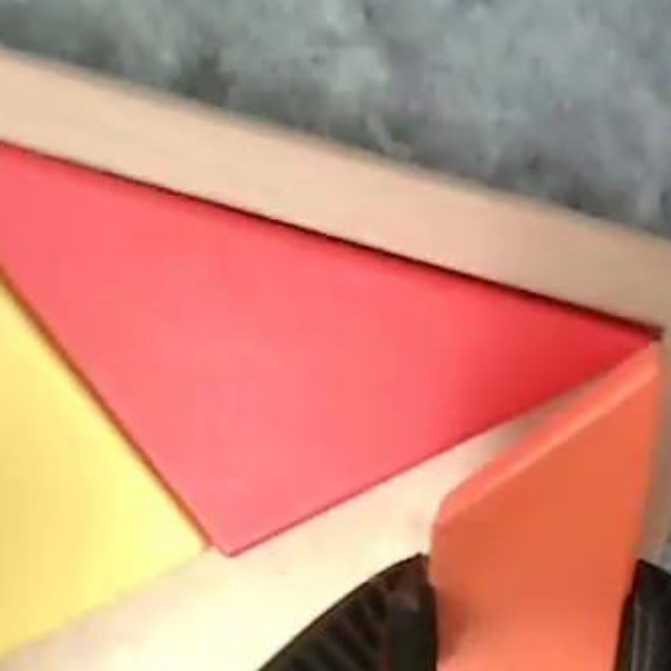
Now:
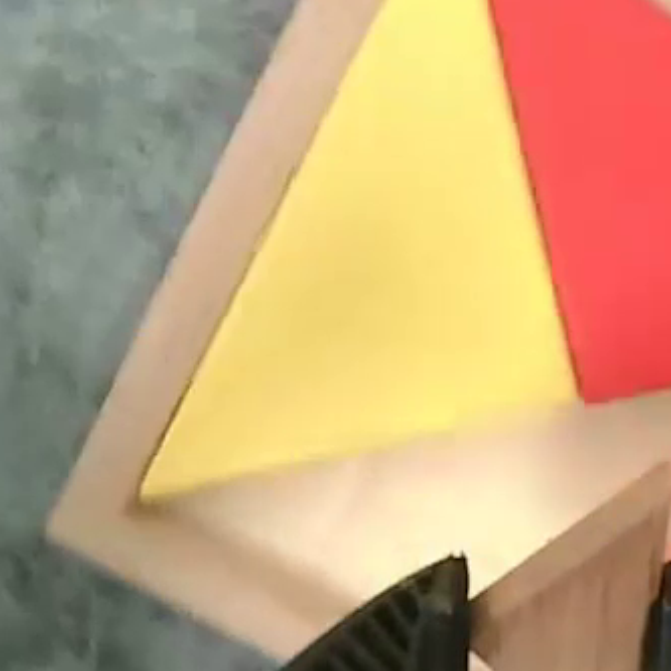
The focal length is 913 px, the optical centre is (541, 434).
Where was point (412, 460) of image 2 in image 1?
[119, 619]
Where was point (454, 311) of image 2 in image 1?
[67, 493]
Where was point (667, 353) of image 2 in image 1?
[276, 481]
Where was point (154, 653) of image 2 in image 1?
out of view
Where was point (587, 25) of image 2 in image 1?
[55, 206]
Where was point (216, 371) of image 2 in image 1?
out of view
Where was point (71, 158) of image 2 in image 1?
out of view
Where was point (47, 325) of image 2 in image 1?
out of view
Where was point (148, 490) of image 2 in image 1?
out of view
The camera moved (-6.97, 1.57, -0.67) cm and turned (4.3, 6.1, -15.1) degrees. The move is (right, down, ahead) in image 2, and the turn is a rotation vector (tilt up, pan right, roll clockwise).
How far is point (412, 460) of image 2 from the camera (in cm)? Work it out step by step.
Match in image 1: (119, 619)
Lens distortion: small
With the camera's turn undone = (119, 619) rotated by (-4.3, -6.1, 15.1) degrees = (-58, 565)
Disparity in x = -58 − 412 = -470 px
Pixels from centre = -58 − 541 = -599 px
Depth = (focal length × move right − pixels from centre × move ahead) / disparity = (913 × (-6.97) − (-599) × (-0.67)) / (-470) = (-6363.61 − 401.33) / (-470) = -6764.94 / (-470) = 14.4 cm
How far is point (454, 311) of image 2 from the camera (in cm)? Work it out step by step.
Match in image 1: (67, 493)
Lens distortion: small
With the camera's turn undone = (67, 493) rotated by (-4.3, -6.1, 15.1) degrees = (-73, 420)
Disparity in x = -73 − 454 = -527 px
Pixels from centre = -73 − 541 = -614 px
Depth = (focal length × move right − pixels from centre × move ahead) / disparity = (913 × (-6.97) − (-614) × (-0.67)) / (-527) = (-6363.61 − 411.38) / (-527) = -6774.99 / (-527) = 12.9 cm
